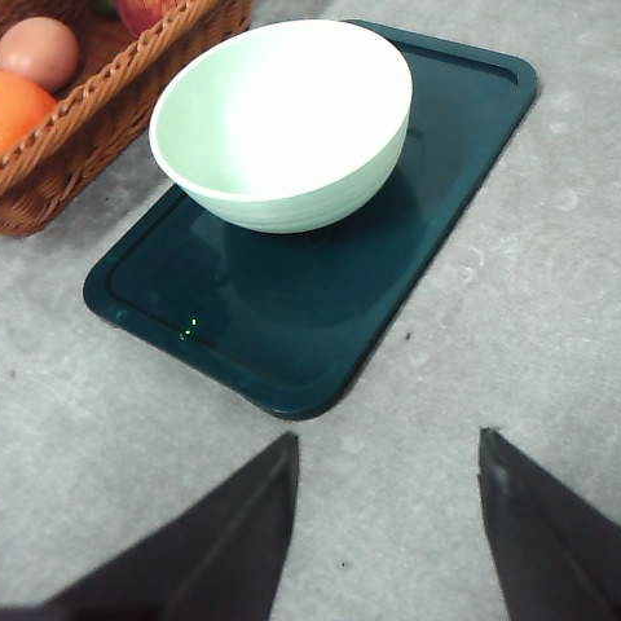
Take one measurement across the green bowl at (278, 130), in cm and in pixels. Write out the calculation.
True size ~ 12.9 cm
Edge pixels: (156, 106), (402, 141)
Size in the image = sqrt((402 - 156)**2 + (141 - 106)**2) = 248 px
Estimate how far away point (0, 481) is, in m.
0.271
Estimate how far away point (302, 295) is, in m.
0.302
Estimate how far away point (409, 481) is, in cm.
25.0
